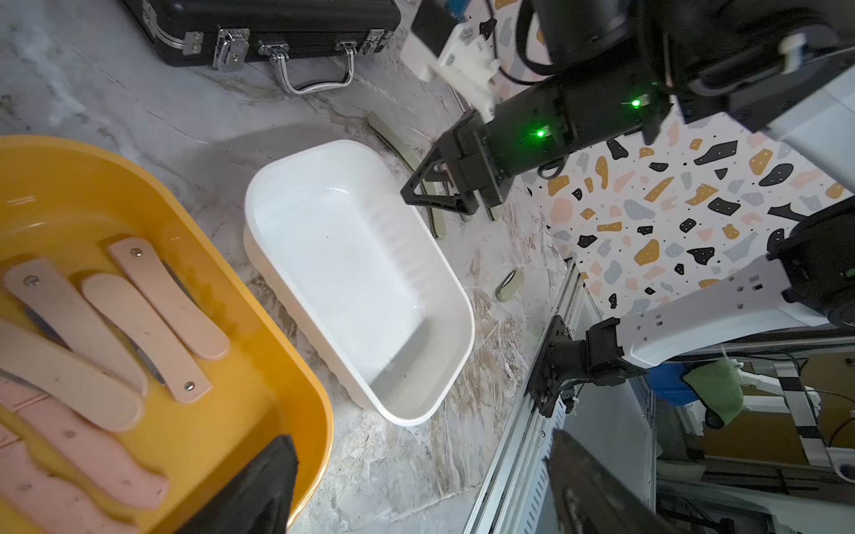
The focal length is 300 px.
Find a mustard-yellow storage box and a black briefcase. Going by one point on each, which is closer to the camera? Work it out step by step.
Mustard-yellow storage box: pixel (319, 415), depth ≈ 21.8 cm
Black briefcase: pixel (259, 23), depth ≈ 26.6 cm
Depths: 21.8 < 26.6
Answer: mustard-yellow storage box
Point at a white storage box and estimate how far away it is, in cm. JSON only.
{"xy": [259, 195], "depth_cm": 23.4}
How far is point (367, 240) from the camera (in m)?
0.346
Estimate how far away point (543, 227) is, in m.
0.706
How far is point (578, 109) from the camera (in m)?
0.205
